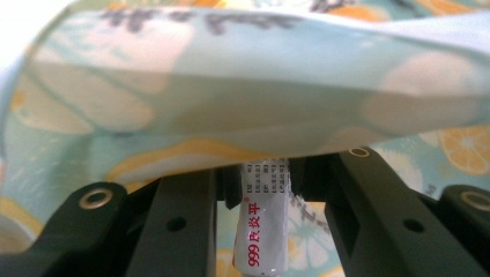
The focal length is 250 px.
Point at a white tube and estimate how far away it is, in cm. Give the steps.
Position in the image: (260, 241)
Edge pixels: (239, 217), (287, 218)
Size in the image = √((287 − 239)² + (218 − 217)²) = 48 px
True size ≈ 1.8 cm
Depth = focal length × true size / size in the image = 250 × 1.8 / 48 = 9.4 cm
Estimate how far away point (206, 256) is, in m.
0.047
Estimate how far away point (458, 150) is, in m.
0.176
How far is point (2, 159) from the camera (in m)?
0.102
